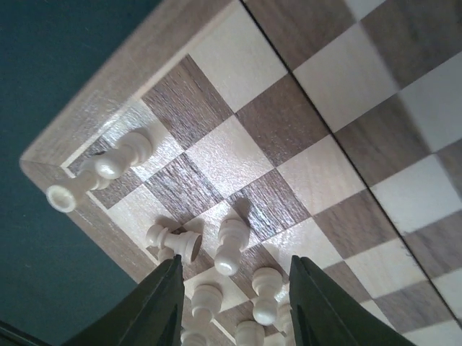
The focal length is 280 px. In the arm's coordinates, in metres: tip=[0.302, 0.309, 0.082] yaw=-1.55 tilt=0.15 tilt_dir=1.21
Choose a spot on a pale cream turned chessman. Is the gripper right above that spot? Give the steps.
Pale cream turned chessman: pixel (185, 244)
Spot straight below the gripper: (248, 204)
Gap right in the image ≈ -0.030 m
Gap up in the image ≈ -0.018 m
Image right, in the arm's axes = (cos(yaw), sin(yaw)) = (cos(-1.55), sin(-1.55)) = (0.021, -1.000)
Image up, in the arm's axes = (-sin(yaw), cos(yaw)) = (1.000, 0.021)
Move = gap right × image right + gap up × image up = -0.030 × (0.021, -1.000) + (-0.018) × (1.000, 0.021) = (-0.019, 0.030) m
New position = tip + move = (0.302, 0.309) + (-0.019, 0.030) = (0.283, 0.339) m
Length of the move = √((-0.019)² + 0.030²) = 0.036 m
Lined up (within 0.02 m)? 0.036 ≥ 0.02, so no
